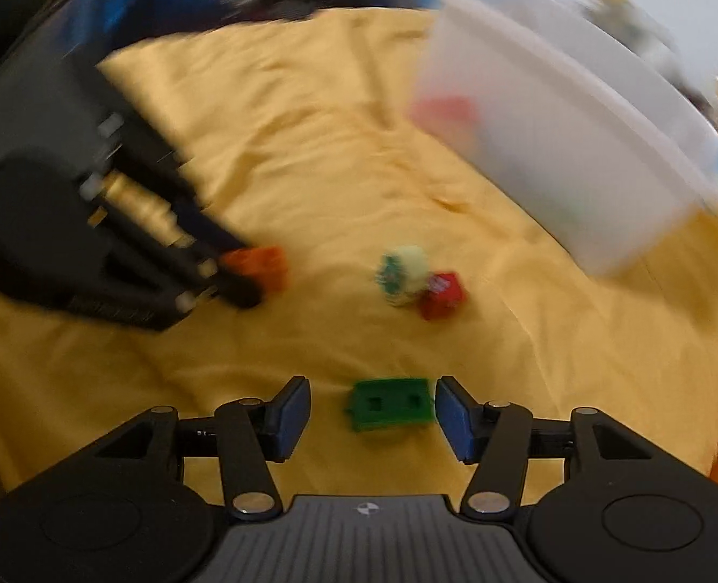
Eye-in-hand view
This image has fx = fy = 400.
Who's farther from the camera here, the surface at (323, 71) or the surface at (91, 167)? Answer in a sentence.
Comparing how far the surface at (323, 71) and the surface at (91, 167) are from the camera, the farther is the surface at (323, 71).
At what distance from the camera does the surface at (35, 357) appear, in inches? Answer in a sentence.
The z-distance from the camera to the surface at (35, 357) is 6 inches.
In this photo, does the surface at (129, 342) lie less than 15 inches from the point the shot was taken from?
Yes
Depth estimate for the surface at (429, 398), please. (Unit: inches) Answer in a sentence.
The surface at (429, 398) sits 7 inches from the camera.
